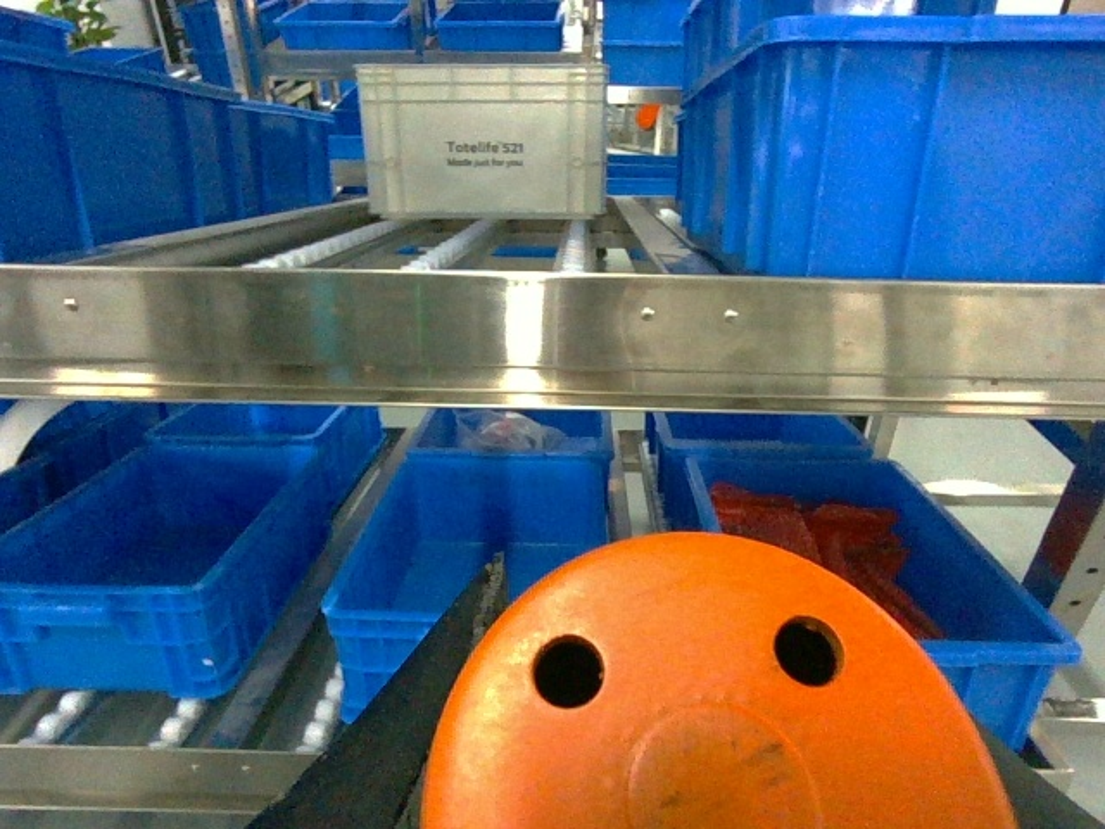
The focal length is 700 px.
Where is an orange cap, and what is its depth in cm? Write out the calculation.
Pixel: (717, 693)
Endpoints: (456, 680), (947, 680)
Size in the image = 947 − 456 = 491 px
Physical size ≈ 5.0 cm
Depth = focal length × physical size / size in the image = 700 × 5.0 / 491 = 7.1 cm
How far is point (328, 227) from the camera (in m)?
1.015
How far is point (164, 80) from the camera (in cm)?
71.4
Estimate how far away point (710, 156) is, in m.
0.699
